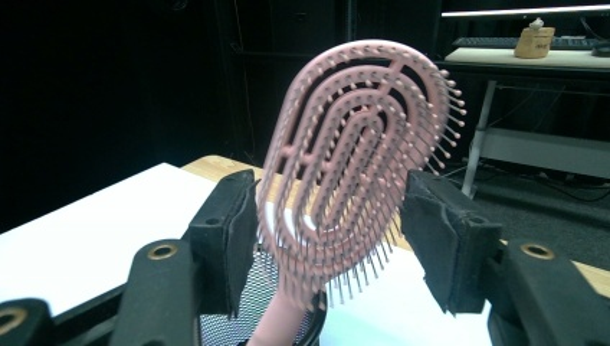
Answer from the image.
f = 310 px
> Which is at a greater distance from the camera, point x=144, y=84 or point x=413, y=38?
point x=413, y=38
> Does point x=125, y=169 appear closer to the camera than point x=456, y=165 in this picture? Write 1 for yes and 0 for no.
1
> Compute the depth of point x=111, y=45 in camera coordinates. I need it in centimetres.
103.6
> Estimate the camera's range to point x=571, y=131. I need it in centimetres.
127.5
